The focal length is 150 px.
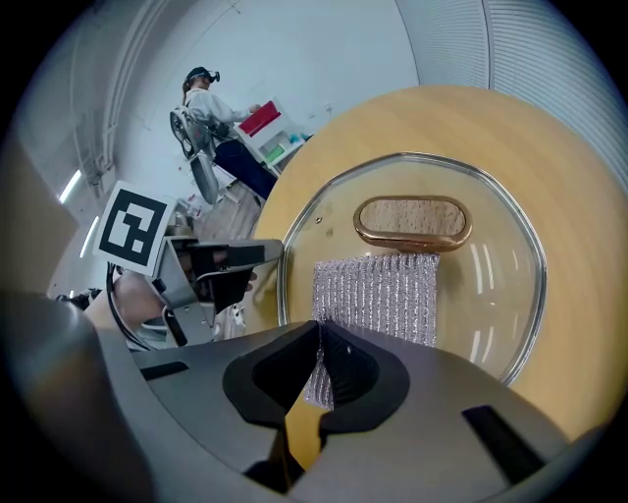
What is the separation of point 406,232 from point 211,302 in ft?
0.64

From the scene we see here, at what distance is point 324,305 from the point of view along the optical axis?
0.12 meters

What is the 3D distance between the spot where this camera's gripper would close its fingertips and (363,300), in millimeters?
43

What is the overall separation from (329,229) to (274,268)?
100 millimetres

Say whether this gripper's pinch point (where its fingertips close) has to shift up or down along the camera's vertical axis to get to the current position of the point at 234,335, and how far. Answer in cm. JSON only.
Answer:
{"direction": "down", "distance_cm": 72.6}

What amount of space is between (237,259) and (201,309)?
65 millimetres

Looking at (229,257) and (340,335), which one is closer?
(340,335)

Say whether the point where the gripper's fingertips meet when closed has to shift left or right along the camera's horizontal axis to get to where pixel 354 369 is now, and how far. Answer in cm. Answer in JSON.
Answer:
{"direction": "right", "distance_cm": 2.6}

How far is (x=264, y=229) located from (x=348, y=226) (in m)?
0.16

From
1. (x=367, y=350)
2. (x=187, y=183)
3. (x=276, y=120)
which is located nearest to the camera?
(x=367, y=350)

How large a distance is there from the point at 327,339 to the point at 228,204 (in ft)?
9.68

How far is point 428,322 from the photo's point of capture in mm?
94

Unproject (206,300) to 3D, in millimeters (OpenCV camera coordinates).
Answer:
(-128, 55, 138)

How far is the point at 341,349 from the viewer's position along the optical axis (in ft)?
0.27

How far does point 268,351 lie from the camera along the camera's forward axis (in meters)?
0.07

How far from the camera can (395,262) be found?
0.355 feet

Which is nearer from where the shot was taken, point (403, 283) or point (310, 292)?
point (403, 283)

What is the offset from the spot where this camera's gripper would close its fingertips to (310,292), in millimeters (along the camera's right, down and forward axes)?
(-5, -4, 66)

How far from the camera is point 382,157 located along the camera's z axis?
0.19 metres

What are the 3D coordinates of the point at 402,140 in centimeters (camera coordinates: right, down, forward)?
(14.3, -19.1, 20.3)

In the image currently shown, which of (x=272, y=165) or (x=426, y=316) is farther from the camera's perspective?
(x=272, y=165)

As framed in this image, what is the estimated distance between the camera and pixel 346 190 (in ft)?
0.68

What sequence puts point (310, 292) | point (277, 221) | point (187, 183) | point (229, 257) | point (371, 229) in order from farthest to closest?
point (187, 183) > point (277, 221) > point (310, 292) > point (229, 257) > point (371, 229)

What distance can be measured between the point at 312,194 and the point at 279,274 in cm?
14.4

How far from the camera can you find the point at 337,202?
0.21 m

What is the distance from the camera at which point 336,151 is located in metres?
0.27

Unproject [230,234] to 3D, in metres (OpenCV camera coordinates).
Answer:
(-1.256, -0.234, 1.869)
